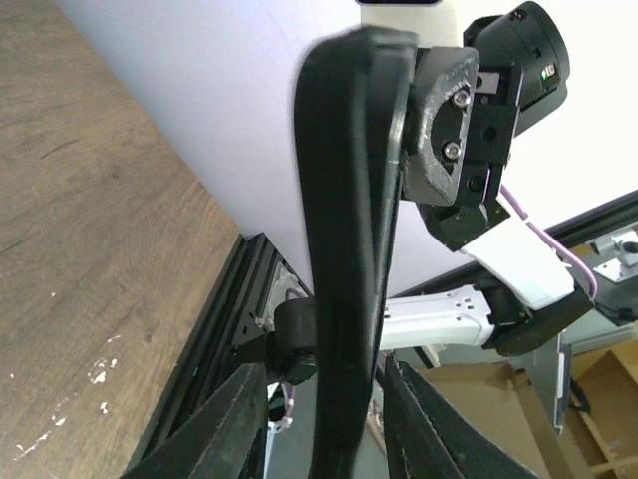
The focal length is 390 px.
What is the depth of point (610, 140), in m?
0.631
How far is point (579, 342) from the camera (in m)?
3.237
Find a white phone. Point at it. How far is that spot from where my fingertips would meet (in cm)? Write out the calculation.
Where the fingertips would meet: at (325, 385), depth ≈ 9.5 cm
White phone: at (433, 19), depth ≈ 17.5 cm
Forward = object depth - fingertip depth = 17.5 - 9.5 = 8.0 cm
Right of the fingertips ≈ 4.9 cm
Down from the fingertips ≈ -13.6 cm
Total distance = sqrt(forward^2 + right^2 + down^2) = sqrt(8.0^2 + 4.9^2 + (-13.6)^2) = 16.5 cm
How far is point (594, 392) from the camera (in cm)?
322.0
